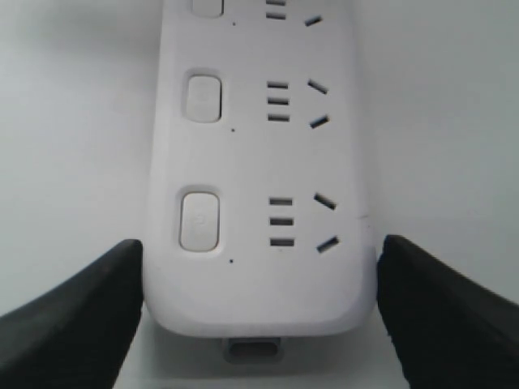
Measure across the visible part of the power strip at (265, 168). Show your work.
Physical size ~ 6.7 cm
Opposite edges: (152, 168), (360, 168)
Size in pixels = 360 - 152 = 208 px
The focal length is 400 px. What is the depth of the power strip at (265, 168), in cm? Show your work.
Distance = focal length * physical size / size in pixels = 400 * 6.7 / 208 = 12.9 cm
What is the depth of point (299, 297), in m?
0.115
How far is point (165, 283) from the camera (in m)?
0.094
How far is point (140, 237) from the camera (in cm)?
14.2
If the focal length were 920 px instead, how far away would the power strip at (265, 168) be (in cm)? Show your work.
Distance = focal length * physical size / size in pixels = 920 * 6.7 / 208 = 29.6 cm
